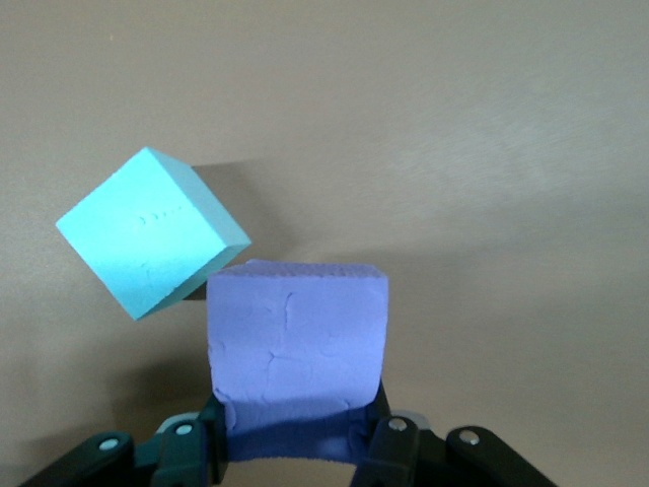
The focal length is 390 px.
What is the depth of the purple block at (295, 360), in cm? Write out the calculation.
True size: about 5.4 cm
Edges: (209, 359), (381, 362)
Apparent size = sqrt((381 - 209)^2 + (362 - 359)^2) = 172 px
Distance from the camera = focal length * true size / apparent size = 390 * 5.4 / 172 = 12.2 cm
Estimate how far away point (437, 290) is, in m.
0.243
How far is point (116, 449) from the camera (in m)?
0.103
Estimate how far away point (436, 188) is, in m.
0.240
